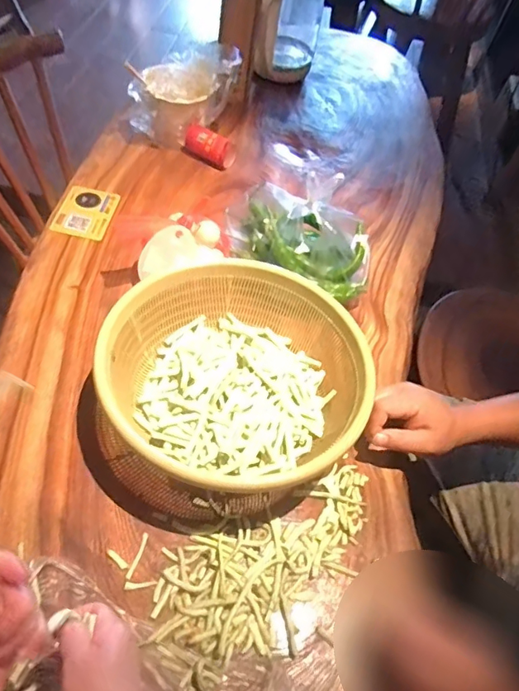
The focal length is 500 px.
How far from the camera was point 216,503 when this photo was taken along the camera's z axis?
0.581m

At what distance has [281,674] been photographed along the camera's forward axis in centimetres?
46.4

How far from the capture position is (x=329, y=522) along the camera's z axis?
584mm

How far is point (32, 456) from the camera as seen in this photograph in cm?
58.6

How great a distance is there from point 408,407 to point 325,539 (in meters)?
0.193

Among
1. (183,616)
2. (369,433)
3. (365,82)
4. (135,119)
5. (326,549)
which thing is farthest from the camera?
(365,82)

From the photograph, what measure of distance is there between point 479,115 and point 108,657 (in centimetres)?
251.9

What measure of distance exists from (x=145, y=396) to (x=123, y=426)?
0.109 metres

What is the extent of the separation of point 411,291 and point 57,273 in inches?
22.87

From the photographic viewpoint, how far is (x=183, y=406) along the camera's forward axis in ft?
2.000

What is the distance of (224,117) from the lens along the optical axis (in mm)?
1135

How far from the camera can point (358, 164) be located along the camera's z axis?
1.097m

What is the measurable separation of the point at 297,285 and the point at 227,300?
10.2cm

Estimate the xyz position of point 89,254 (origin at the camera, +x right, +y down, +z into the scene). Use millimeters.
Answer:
(-278, -146, 811)

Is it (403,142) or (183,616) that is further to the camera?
(403,142)

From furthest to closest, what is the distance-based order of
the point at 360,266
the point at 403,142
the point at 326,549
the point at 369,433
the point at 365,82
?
the point at 365,82, the point at 403,142, the point at 360,266, the point at 369,433, the point at 326,549

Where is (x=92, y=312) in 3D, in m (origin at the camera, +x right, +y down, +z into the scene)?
(-0.255, -0.048, 0.746)

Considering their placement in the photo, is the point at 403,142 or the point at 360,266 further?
the point at 403,142

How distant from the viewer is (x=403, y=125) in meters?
1.202

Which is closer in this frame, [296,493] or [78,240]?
[296,493]

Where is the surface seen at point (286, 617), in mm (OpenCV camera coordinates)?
(29, 296, 514)

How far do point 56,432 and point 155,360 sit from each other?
0.160 m

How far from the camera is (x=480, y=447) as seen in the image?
0.814 meters
